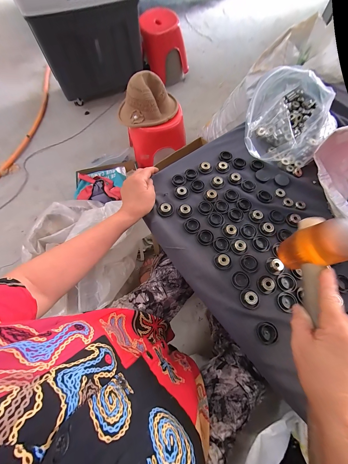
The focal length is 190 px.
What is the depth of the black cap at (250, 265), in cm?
36.6
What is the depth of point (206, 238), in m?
0.384
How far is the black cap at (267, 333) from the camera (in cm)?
31.6
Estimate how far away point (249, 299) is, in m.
0.329
